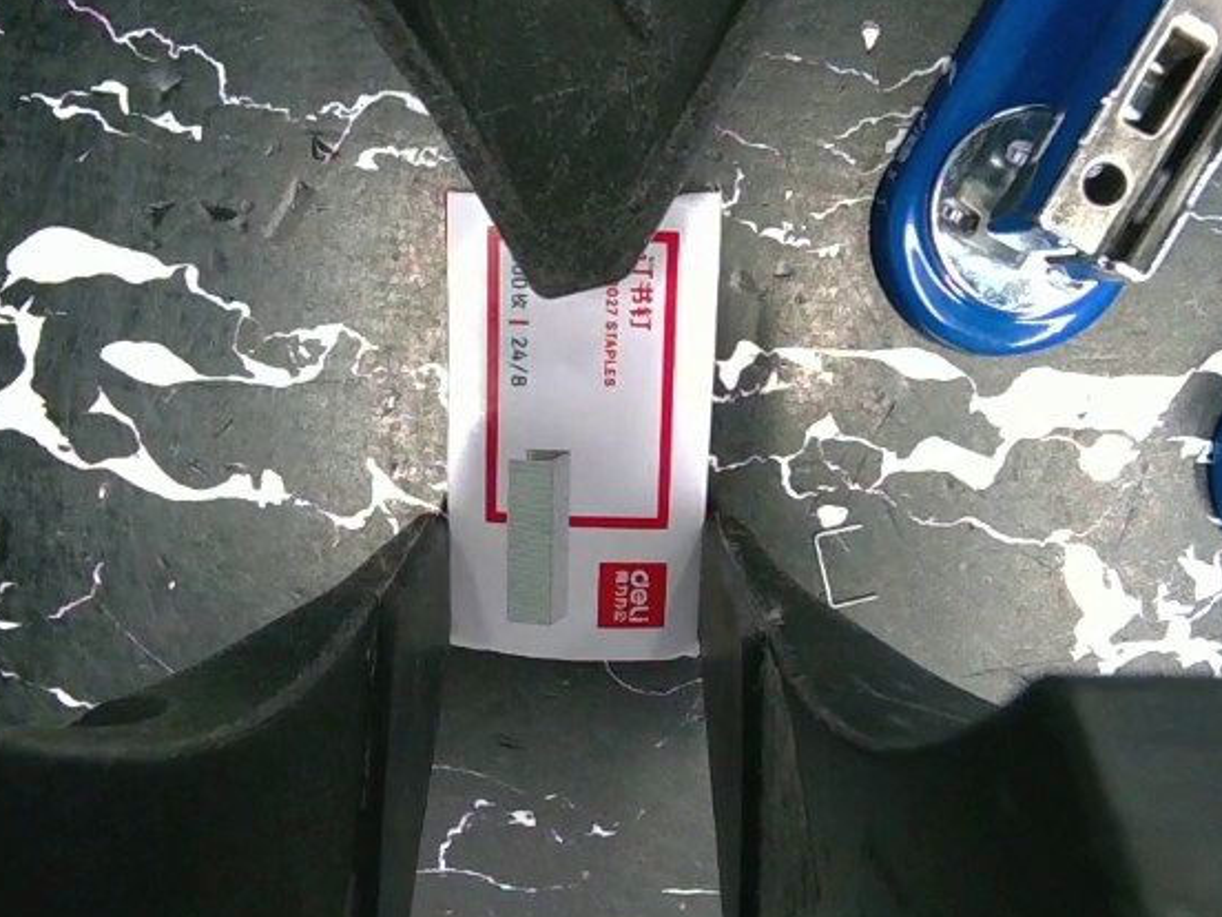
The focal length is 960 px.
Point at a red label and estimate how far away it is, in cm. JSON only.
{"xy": [585, 457], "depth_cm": 13.9}
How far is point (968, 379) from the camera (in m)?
0.147
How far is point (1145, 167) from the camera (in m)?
0.114
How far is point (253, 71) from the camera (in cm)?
14.3
